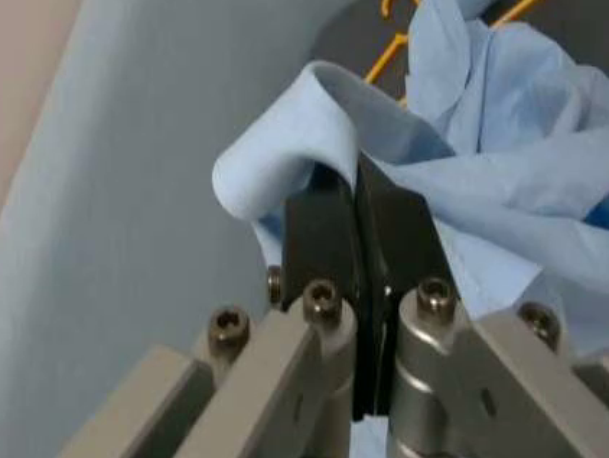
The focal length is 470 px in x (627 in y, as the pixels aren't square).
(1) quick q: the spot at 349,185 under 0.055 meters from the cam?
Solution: No.
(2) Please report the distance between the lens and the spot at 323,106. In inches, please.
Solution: 5.5 inches.
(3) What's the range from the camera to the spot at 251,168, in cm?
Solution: 15.0 centimeters.
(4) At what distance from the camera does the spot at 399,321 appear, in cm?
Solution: 9.9 centimeters.
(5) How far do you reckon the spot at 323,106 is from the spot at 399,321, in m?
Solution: 0.060 meters.
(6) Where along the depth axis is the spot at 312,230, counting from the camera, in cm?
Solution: 12.2 centimeters.
